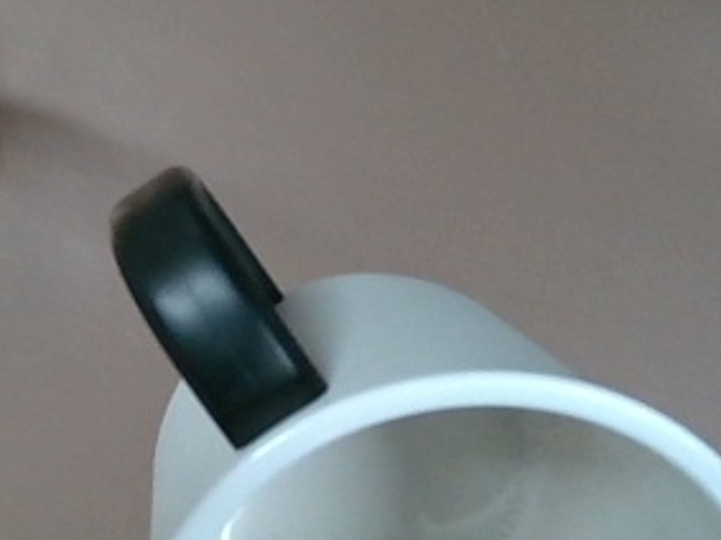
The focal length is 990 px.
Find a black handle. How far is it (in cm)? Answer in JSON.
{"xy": [202, 291], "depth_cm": 12.7}
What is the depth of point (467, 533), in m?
0.206
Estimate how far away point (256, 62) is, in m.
0.492
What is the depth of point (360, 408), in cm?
12.4
